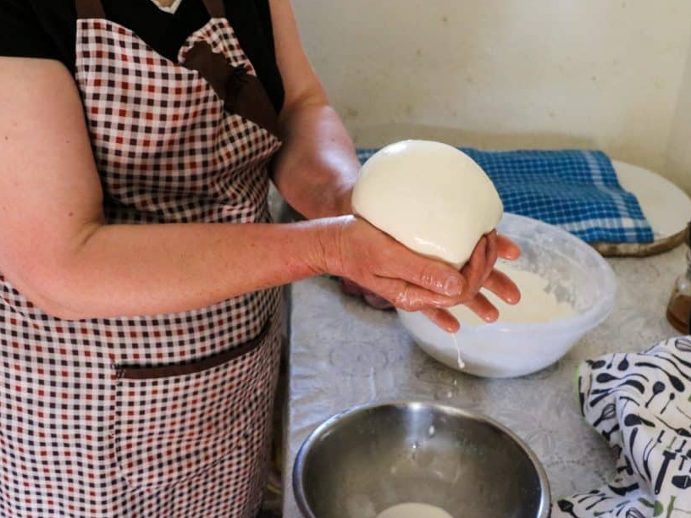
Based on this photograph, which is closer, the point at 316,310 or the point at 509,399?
the point at 509,399

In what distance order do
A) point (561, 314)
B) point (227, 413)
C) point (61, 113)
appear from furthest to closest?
point (561, 314), point (227, 413), point (61, 113)

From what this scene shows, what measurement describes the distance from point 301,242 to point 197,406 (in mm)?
302

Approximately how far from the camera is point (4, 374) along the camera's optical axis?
35.5 inches

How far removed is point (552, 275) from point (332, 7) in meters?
0.91

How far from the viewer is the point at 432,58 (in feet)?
6.16

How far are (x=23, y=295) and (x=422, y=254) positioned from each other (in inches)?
17.3

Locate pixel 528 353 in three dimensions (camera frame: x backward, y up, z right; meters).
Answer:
(-1.08, -0.13, 0.26)

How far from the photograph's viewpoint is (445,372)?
3.81 ft

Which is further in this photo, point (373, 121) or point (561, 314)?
point (373, 121)

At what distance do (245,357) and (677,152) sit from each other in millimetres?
1325

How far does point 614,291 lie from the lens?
114cm

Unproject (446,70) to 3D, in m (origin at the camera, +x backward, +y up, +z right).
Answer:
(-1.89, 0.46, 0.25)

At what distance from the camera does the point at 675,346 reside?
1.01 meters

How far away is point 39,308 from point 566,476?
0.67m

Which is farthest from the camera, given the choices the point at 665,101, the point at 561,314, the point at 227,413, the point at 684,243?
the point at 665,101

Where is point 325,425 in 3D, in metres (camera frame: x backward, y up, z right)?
(-0.91, -0.20, -0.02)

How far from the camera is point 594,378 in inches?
40.4

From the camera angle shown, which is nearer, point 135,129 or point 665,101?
point 135,129

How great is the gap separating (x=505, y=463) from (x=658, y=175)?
112cm

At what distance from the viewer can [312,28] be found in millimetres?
1849

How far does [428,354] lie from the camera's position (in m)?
1.18

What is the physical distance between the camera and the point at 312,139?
1.07 metres
